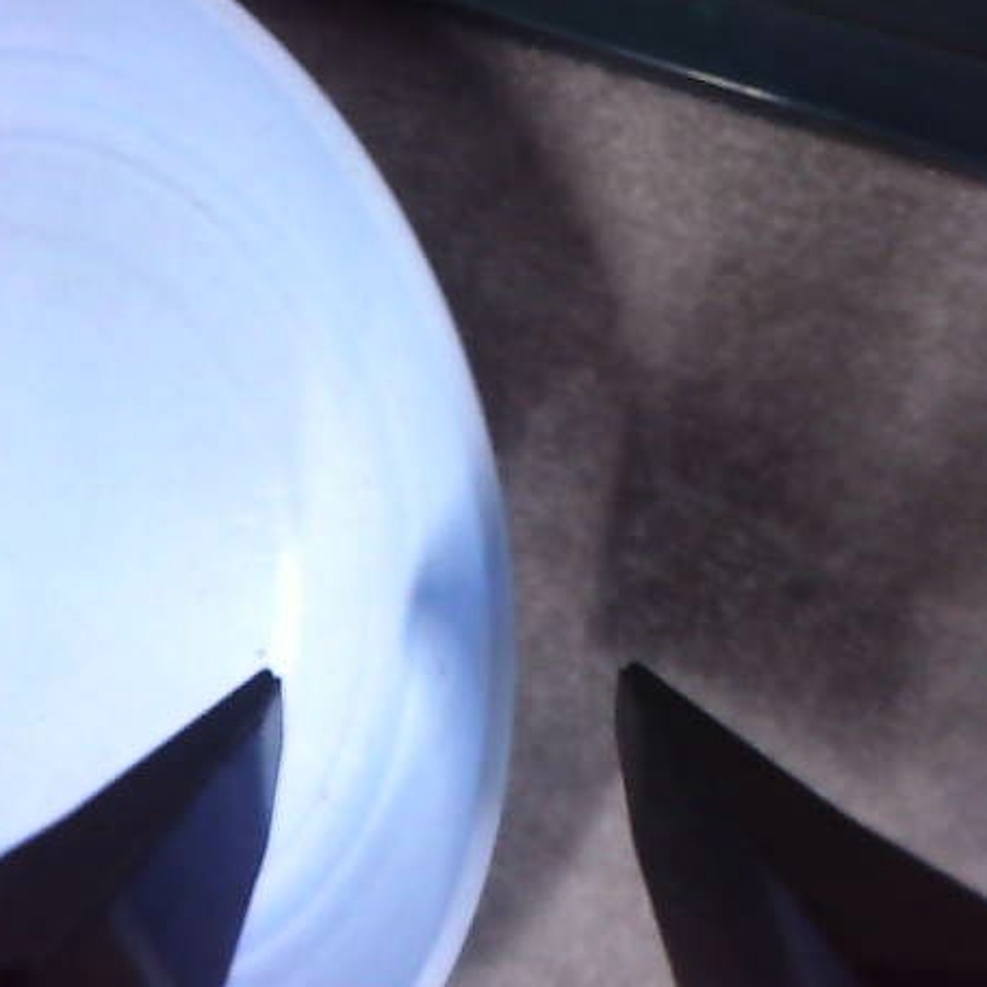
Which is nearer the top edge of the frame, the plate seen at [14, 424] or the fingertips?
the plate seen at [14, 424]
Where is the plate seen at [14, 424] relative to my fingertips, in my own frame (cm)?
left 7.2 cm, up 2.0 cm, forward 4.9 cm
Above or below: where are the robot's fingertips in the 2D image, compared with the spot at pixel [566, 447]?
below
